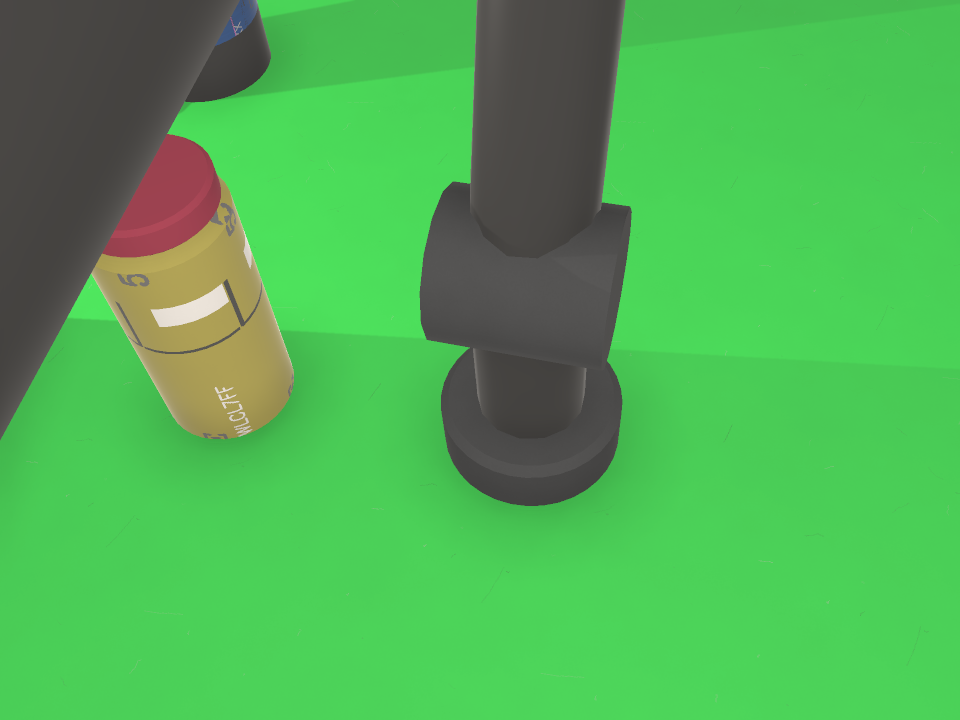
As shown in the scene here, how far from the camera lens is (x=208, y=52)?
0.375 feet

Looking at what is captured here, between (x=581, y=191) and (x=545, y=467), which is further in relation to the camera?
(x=545, y=467)

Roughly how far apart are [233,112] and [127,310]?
285 millimetres

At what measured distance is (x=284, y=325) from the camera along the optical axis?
1.733 feet

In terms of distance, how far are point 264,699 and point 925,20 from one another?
0.62 m

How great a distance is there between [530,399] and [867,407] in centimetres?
18.6

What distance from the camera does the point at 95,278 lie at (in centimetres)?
39.5

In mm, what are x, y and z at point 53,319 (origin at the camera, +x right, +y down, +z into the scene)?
(-45, -4, 99)

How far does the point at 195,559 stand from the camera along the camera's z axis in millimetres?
445

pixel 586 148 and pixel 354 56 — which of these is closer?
pixel 586 148

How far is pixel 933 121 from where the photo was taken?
0.60 meters

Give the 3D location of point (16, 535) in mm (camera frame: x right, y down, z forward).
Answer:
(-225, 85, 458)

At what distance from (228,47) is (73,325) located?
0.720ft

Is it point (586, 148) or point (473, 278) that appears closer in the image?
point (586, 148)

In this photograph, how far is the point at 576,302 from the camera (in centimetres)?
34.7

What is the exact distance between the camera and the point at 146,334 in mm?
411

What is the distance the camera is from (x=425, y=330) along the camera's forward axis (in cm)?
37.5

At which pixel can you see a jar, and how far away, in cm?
[195, 298], 39.7 cm
